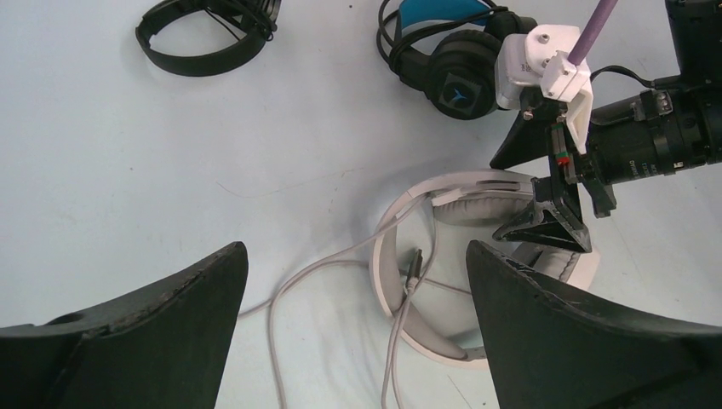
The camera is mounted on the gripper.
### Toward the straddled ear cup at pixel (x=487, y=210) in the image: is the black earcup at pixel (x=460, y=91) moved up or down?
Down

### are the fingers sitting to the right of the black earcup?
No

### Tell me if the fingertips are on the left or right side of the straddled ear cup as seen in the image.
Left

